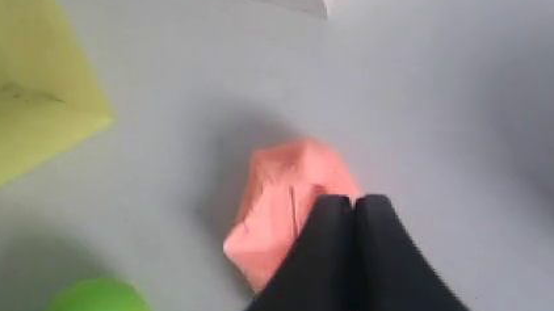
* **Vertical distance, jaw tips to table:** 3.3 inches
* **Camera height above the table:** 8.2 inches
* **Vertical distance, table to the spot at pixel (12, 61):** 2.1 inches
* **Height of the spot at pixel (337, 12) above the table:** 0.0 inches
